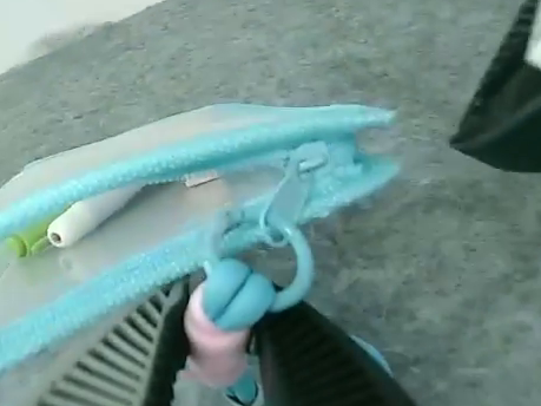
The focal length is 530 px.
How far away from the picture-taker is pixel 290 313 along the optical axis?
0.11 m

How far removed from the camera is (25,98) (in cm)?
38.7

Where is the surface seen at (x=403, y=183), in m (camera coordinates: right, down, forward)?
(0.065, -0.010, 0.261)

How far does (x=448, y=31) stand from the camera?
334mm

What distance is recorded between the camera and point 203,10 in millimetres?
419

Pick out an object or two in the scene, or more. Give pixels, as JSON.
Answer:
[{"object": "pull cord", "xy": [231, 299]}]

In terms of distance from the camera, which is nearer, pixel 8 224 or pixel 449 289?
pixel 8 224

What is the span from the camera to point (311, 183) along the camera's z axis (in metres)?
0.12

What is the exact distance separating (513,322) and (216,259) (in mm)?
148

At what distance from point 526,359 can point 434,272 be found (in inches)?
1.84

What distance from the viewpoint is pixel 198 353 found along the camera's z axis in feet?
0.36

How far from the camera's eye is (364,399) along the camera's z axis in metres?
0.08

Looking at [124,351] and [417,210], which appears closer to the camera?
[124,351]

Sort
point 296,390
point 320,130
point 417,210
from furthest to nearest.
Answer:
point 417,210 → point 320,130 → point 296,390

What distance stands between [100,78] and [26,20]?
0.271 ft

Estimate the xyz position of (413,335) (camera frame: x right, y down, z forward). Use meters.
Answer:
(0.055, 0.051, 0.210)

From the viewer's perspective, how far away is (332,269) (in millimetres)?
237

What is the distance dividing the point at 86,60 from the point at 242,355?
35.5 cm
